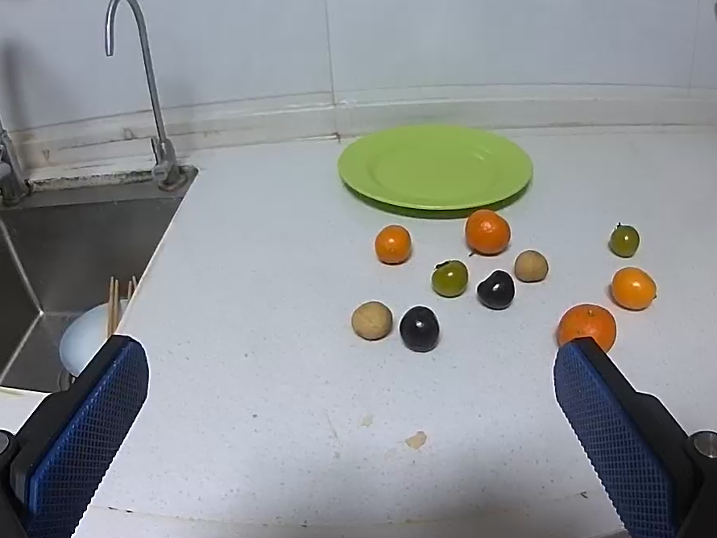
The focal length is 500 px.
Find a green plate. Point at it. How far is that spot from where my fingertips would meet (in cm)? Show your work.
Where the fingertips would meet: at (350, 327), depth ≈ 13.1 cm
Green plate: at (408, 166), depth ≈ 57.8 cm
Forward = object depth − fingertip depth = 57.8 − 13.1 = 44.7 cm
Right of the fingertips ≈ 6.6 cm
Down from the fingertips ≈ -7.2 cm
Straight-line distance = √(forward² + right² + down²) = √(44.7² + 6.6² + (-7.2)²) = 45.8 cm
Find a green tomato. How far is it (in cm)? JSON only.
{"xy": [448, 276], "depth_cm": 36.9}
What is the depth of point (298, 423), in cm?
28.1
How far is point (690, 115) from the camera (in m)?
0.673
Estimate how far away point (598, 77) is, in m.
0.662
